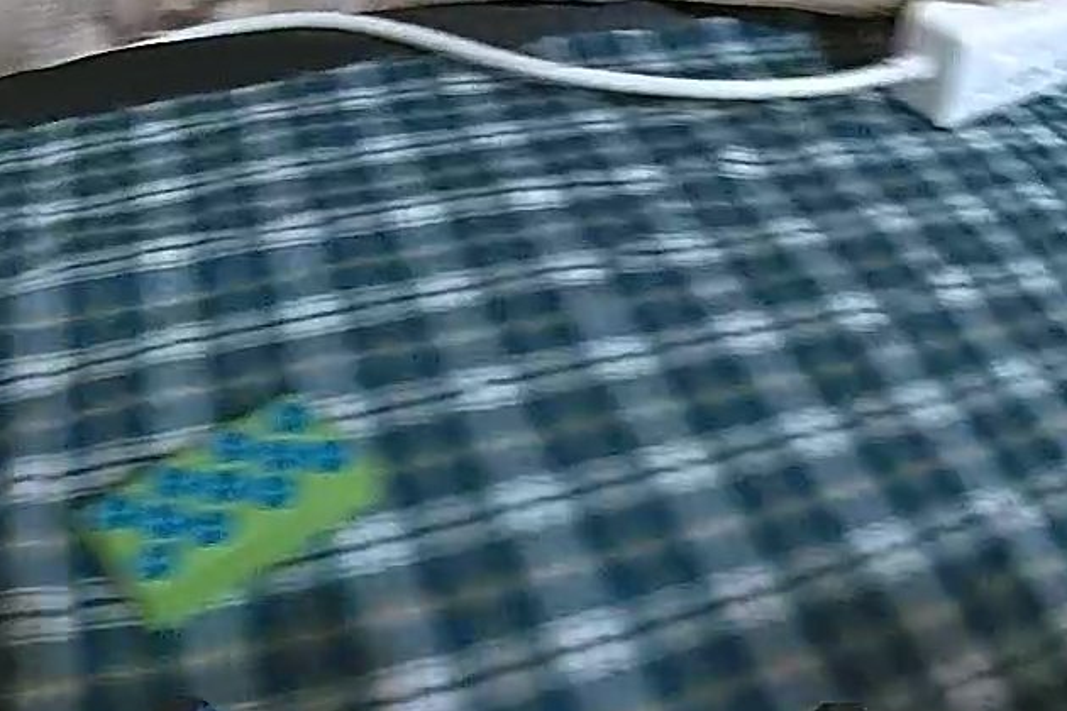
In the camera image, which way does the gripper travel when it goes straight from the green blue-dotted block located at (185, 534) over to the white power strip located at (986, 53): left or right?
Right.
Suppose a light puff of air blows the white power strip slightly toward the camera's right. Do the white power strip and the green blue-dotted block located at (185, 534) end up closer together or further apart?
Further apart.
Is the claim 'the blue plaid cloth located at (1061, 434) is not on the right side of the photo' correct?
No.
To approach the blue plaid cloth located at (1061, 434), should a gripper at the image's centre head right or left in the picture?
Right.
